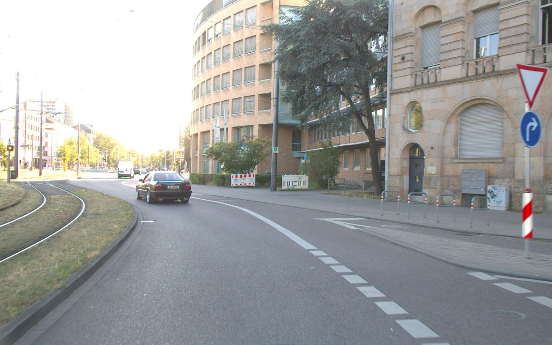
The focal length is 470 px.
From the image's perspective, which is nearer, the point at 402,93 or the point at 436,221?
the point at 436,221

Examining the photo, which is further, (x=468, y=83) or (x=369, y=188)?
(x=369, y=188)

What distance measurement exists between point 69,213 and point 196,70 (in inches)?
2414

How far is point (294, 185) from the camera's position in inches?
1366

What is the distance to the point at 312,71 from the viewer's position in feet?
88.2

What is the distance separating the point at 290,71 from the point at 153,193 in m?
12.0

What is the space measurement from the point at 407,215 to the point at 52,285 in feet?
42.6

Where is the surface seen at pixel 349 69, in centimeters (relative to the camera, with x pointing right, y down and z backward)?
(408, -540, -2605)

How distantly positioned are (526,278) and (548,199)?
13.6 metres

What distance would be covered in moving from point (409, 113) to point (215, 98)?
44749mm

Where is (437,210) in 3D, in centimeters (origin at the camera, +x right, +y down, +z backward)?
(633, 144, -1852)

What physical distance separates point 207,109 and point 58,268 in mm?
63317

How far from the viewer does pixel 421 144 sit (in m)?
23.1

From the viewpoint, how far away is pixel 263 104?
2294 inches

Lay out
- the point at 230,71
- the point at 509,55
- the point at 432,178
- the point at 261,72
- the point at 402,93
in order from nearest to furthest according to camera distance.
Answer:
the point at 509,55, the point at 432,178, the point at 402,93, the point at 261,72, the point at 230,71

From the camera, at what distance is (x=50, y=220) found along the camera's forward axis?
13.0m

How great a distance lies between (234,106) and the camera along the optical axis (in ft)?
203

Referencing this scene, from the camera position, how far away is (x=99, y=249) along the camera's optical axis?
26.9 feet

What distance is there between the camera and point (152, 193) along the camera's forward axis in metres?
21.3

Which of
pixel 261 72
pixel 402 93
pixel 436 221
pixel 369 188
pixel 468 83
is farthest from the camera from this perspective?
pixel 261 72

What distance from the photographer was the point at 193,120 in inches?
3008

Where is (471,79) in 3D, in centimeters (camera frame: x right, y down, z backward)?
(865, -391, -2086)
